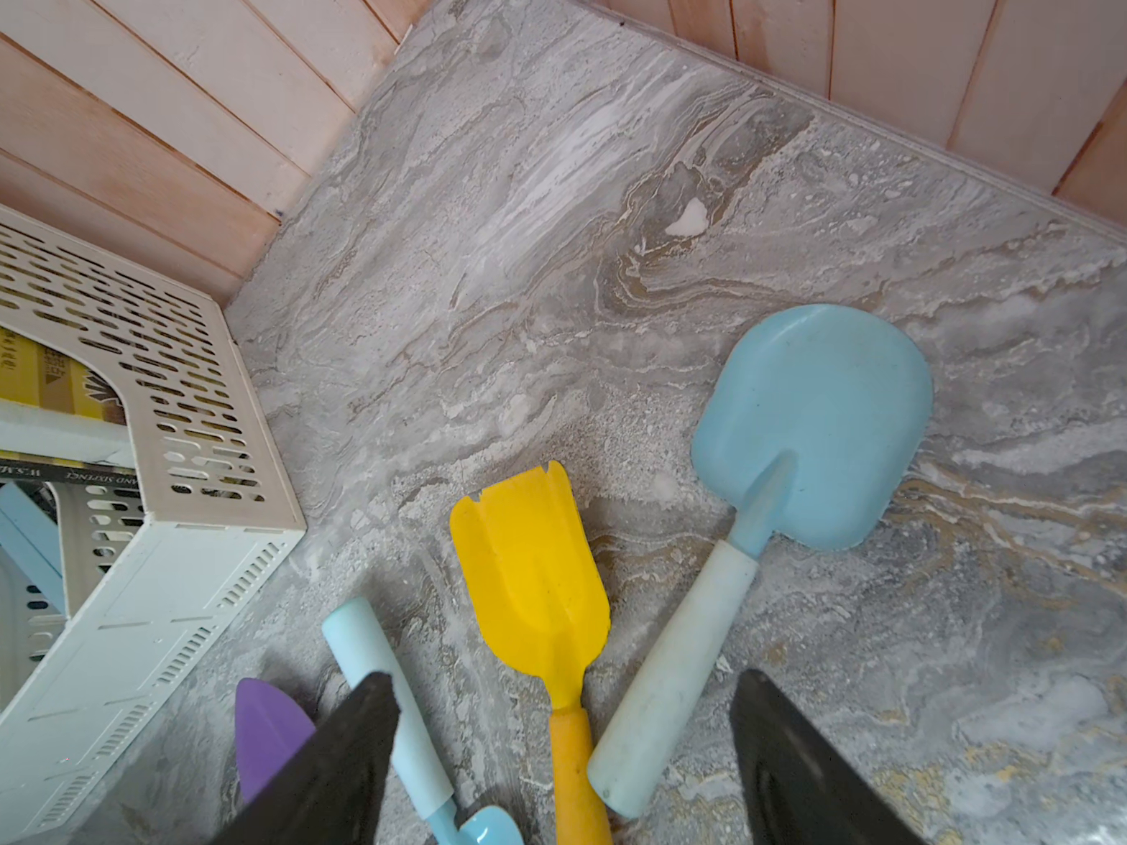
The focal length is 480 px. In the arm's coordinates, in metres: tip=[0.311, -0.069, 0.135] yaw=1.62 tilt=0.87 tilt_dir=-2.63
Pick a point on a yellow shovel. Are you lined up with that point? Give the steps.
Yellow shovel: pixel (535, 585)
Where the gripper would land, going straight down: (703, 641)
Error right in the picture ≈ -0.084 m
Error up in the picture ≈ 0.018 m
Picture right, in the arm's axes = (cos(yaw), sin(yaw)) = (cos(1.62), sin(1.62)) = (-0.049, 0.999)
Picture up, in the arm's axes = (-sin(yaw), cos(yaw)) = (-0.999, -0.049)
Move = error right × picture right + error up × picture up = -0.084 × (-0.049, 0.999) + 0.018 × (-0.999, -0.049) = (-0.014, -0.085) m
New position = tip + move = (0.311, -0.069) + (-0.014, -0.085) = (0.297, -0.154) m
Distance to move = √((-0.014)² + (-0.085)²) = 0.086 m
Lined up (within 0.02 m)? 0.086 ≥ 0.02, so no
